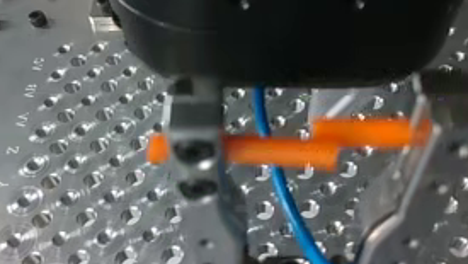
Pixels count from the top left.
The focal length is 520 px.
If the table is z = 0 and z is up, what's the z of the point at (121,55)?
Its height is 0.0 cm.
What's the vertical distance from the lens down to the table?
The camera is at 20.7 cm.
